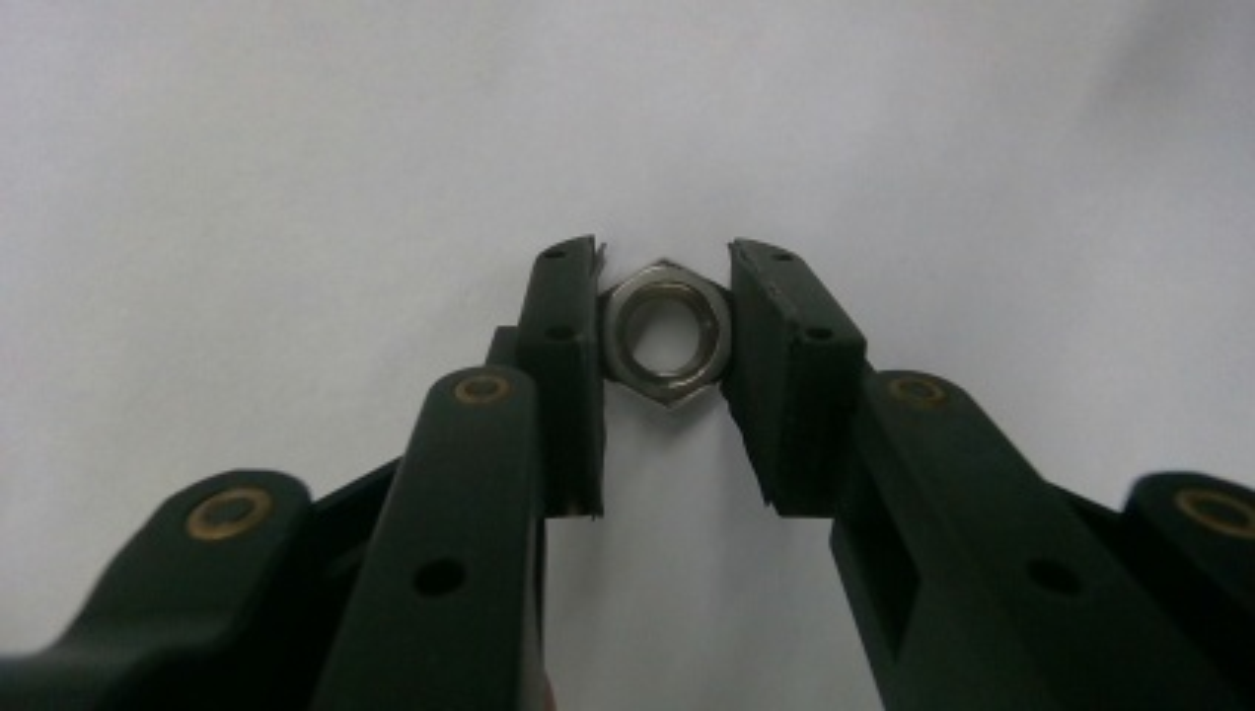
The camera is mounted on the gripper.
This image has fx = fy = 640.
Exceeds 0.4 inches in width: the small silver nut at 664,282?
yes

